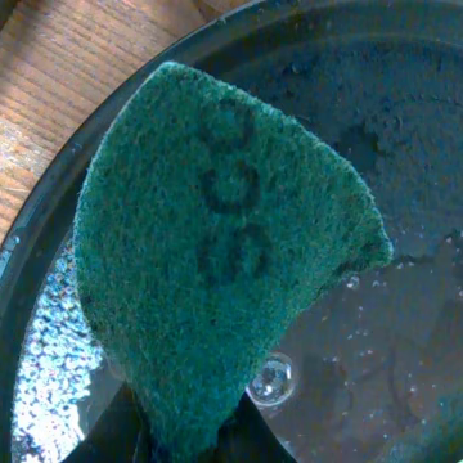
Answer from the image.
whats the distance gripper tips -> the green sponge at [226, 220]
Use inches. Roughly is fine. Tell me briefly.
Distance from the claw tips to the green sponge at [226, 220] is estimated at 2 inches.

